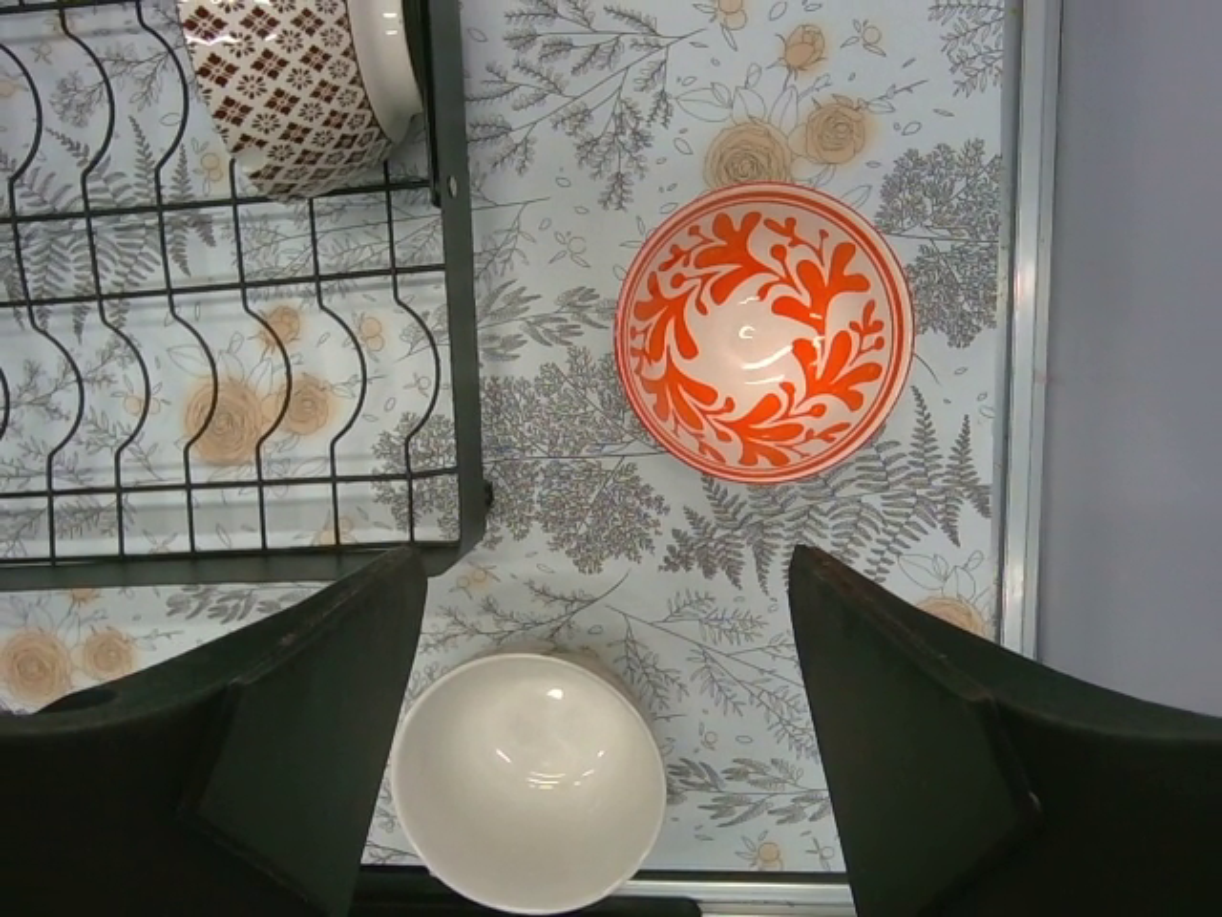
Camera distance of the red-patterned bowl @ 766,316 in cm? 33
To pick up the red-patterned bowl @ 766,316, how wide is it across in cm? 11
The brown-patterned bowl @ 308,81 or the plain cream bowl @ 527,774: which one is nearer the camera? brown-patterned bowl
